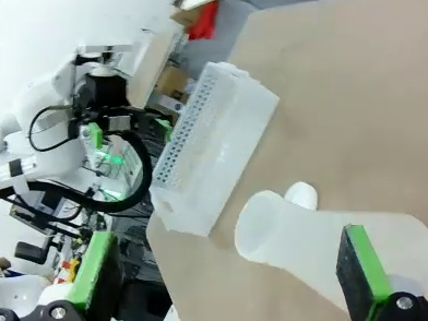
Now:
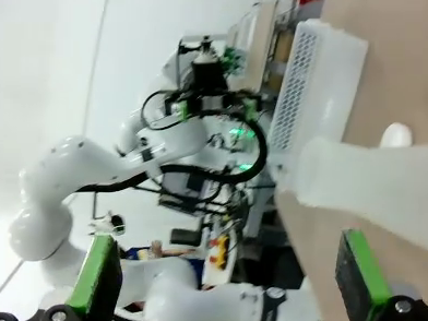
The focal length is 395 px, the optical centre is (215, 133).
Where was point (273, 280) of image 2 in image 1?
[122, 309]
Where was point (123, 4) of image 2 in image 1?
[16, 1]
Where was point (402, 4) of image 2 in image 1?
[323, 68]
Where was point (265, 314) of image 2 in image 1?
out of view
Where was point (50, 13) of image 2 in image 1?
out of view
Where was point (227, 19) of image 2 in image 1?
[113, 38]
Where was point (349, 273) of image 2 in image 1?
on the gripper
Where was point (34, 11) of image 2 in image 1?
out of view
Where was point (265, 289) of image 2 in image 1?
out of view
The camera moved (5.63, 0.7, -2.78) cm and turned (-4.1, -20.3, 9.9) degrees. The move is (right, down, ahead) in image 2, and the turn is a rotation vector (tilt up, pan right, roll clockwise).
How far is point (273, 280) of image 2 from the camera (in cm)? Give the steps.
In image 1: (122, 309)
Lens distortion: too large to triangulate
Estimated depth: about 233.2 cm
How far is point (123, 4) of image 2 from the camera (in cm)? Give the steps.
In image 1: (16, 1)
Lens distortion: too large to triangulate
Estimated depth: about 408.0 cm
